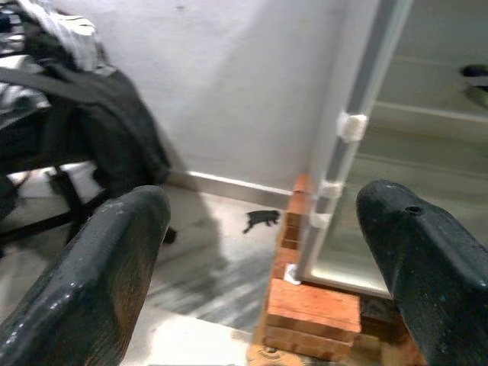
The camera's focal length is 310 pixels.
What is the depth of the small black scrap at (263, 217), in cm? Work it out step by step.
Actual size ≈ 12.2 cm
Endpoints: (248, 222), (279, 213)
Size in the image = √((279 − 248)² + (222 − 213)²) = 32 px
Distance from the camera = focal length × actual size ÷ size in the image = 310 × 12.2 ÷ 32 = 118.2 cm
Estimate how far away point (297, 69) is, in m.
0.844
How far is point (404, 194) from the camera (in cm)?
8.4
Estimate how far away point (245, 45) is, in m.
0.838
